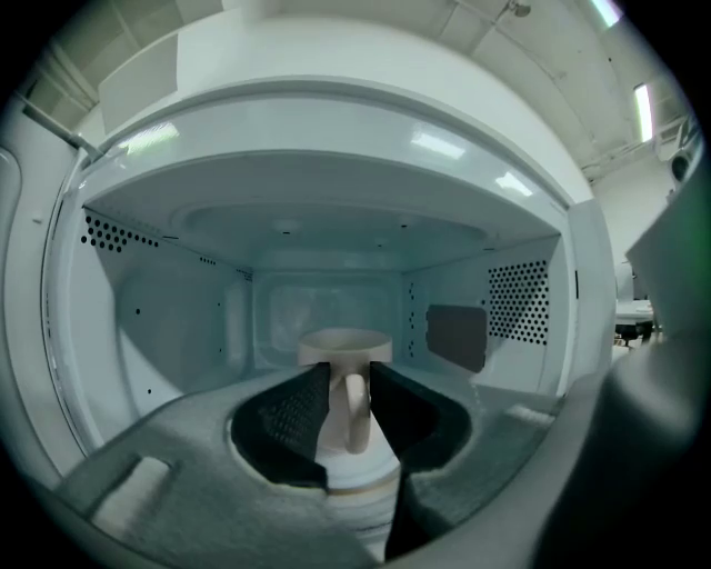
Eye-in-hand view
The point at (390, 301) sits 12.2 inches from the camera.
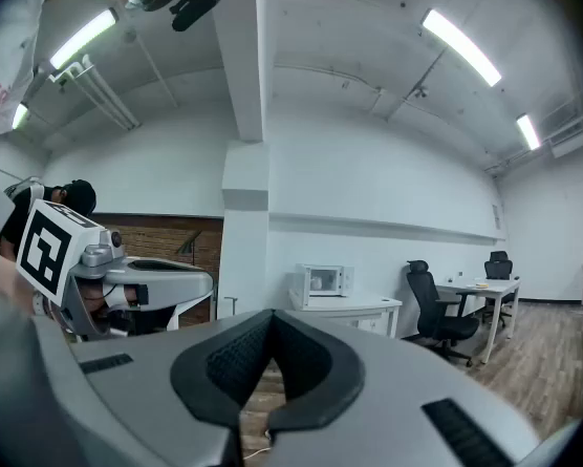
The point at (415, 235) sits 71.1 inches from the camera.
